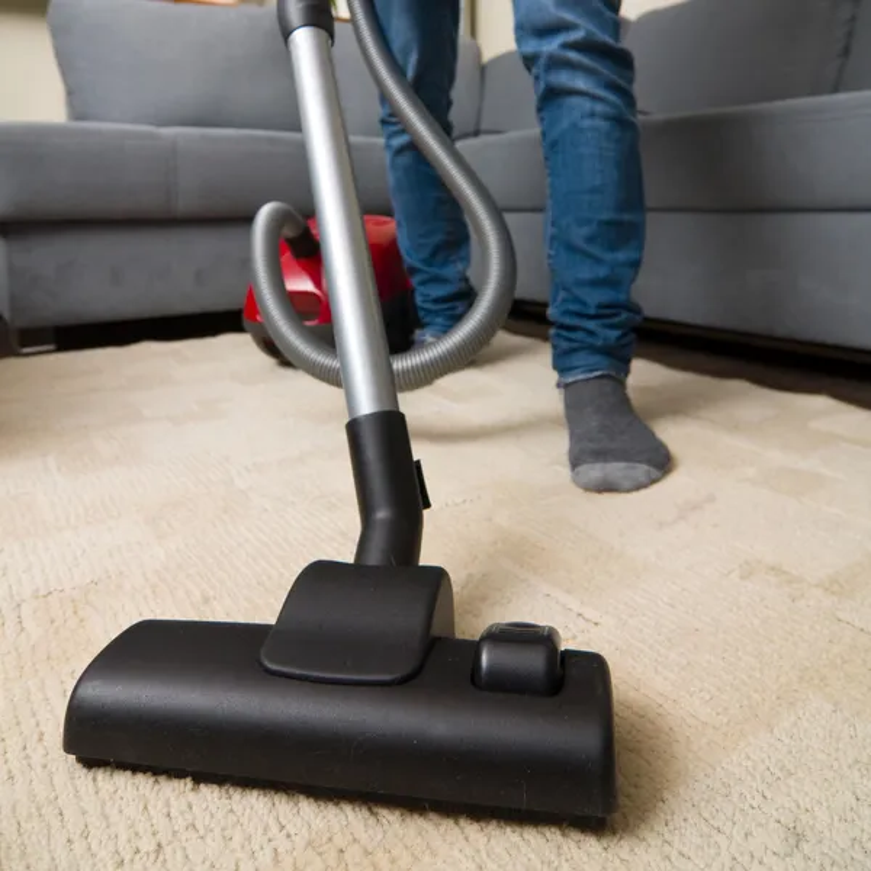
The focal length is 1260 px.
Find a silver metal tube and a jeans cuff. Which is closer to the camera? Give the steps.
Silver metal tube: pixel (343, 231), depth ≈ 117.6 cm
Jeans cuff: pixel (588, 376), depth ≈ 154.4 cm
Comparison: 117.6 < 154.4
Answer: silver metal tube
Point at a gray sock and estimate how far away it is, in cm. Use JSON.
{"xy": [610, 439], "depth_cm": 145.1}
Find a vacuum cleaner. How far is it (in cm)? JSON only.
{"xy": [318, 293], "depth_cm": 197.0}
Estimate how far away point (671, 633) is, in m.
1.114
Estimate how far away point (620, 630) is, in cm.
112.1
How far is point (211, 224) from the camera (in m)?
2.501
